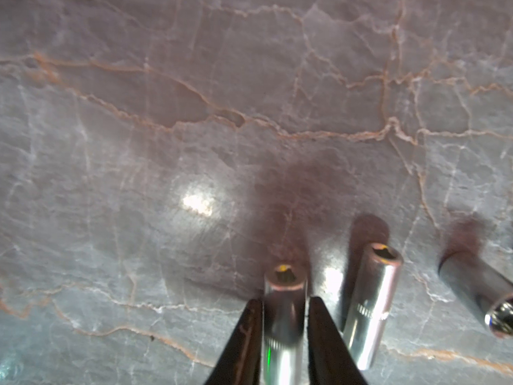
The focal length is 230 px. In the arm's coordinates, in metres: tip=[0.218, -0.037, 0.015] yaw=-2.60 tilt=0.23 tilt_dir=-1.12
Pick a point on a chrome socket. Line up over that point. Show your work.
Chrome socket: at (284, 316)
Spot straight below the gripper: (285, 309)
Gap right in the picture ≈ -0.001 m
Gap up in the picture ≈ 0.005 m, ignoring height (the point only appears below the landing spot because of the viewpoint)
Picture right, in the arm's axes = (cos(yaw), sin(yaw)) = (cos(-2.60), sin(-2.60)) = (-0.857, -0.516)
Picture up, in the arm's axes = (-sin(yaw), cos(yaw)) = (0.516, -0.857)
Move = gap right · picture right + gap up · picture up = -0.001 · (-0.857, -0.516) + 0.005 · (0.516, -0.857) = (0.003, -0.004) m
Goal = tip + move = (0.218, -0.037) + (0.003, -0.004) = (0.221, -0.041) m
Distance to move = √(0.003² + (-0.004)²) = 0.005 m
Lined up already (within 0.02 m)? 0.005 < 0.02, so yes
